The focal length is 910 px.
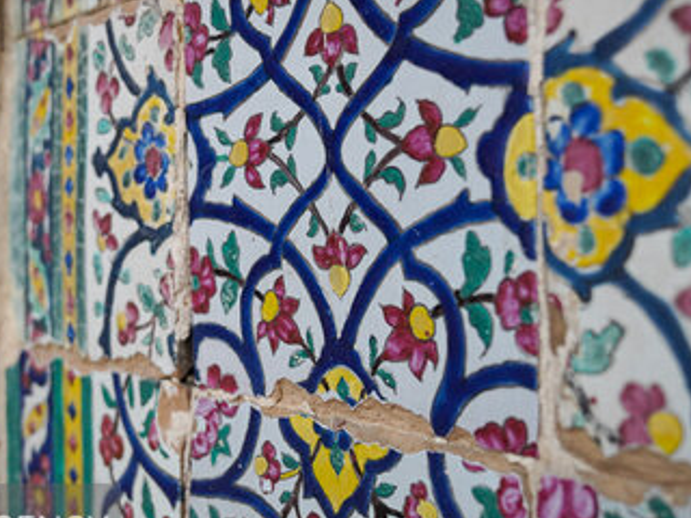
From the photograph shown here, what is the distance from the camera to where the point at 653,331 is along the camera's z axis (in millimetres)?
313

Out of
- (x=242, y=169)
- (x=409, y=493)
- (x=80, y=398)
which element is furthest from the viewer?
(x=80, y=398)

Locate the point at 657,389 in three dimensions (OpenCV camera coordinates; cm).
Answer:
(11, 4, 31)

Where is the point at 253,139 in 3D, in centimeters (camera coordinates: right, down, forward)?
(-5, -6, 46)

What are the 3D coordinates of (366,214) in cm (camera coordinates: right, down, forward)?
(1, -2, 40)

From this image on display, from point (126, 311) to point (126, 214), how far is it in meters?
0.06

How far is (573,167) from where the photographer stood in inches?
13.2

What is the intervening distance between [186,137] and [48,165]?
0.16 meters

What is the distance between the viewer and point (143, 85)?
525mm

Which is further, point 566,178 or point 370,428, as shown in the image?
point 370,428

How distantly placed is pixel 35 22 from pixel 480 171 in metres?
0.40

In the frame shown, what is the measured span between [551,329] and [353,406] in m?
0.11

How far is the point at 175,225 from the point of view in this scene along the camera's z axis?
0.51 meters

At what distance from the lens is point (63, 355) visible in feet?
1.98

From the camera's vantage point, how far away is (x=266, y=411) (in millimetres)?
457

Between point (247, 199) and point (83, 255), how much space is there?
17 cm

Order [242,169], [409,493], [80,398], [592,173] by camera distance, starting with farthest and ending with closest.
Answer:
1. [80,398]
2. [242,169]
3. [409,493]
4. [592,173]

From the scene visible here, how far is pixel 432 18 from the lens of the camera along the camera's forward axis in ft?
1.24

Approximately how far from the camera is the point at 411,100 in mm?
385

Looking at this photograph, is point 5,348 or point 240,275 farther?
point 5,348

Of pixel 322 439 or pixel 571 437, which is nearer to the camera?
pixel 571 437

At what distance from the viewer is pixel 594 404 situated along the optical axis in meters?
0.33

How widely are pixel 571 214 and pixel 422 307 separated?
8 cm
